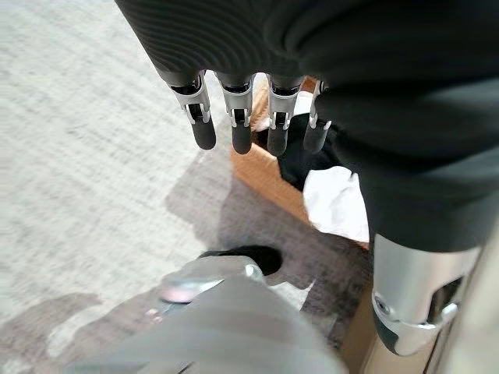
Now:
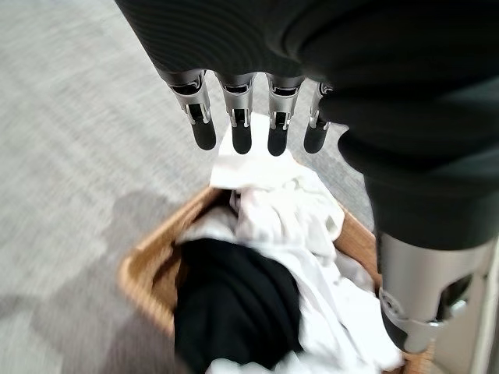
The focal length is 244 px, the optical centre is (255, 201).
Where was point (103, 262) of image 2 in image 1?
[196, 165]
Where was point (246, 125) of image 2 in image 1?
on the gripper
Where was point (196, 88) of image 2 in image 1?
on the gripper
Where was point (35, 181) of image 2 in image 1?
[128, 112]
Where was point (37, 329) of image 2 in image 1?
[171, 211]
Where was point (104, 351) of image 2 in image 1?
[217, 220]
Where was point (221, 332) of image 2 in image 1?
[311, 161]
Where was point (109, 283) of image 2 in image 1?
[206, 177]
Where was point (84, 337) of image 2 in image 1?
[202, 213]
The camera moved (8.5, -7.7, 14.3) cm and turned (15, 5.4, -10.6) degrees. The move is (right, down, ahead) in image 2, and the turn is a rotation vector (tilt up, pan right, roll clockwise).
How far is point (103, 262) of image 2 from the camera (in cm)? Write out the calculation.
Match in image 1: (196, 165)
Lens distortion: small
With the camera's turn undone = (196, 165) rotated by (-15, -5.4, 10.6) degrees = (174, 216)
Parallax in x = 174 - 103 = 71 px
Pixels from centre = 174 - 255 = -81 px
Depth = (focal length * move right - pixels from centre * move ahead) / parallax = (244 * 8.5 - (-81) * 14.3) / 71 = (2074 - (-1158.3)) / 71 = 3232.3 / 71 = 45.5 cm
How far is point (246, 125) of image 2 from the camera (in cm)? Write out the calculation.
Match in image 1: it moves with the camera, so can't triangulate
Depth by eye: about 16.7 cm
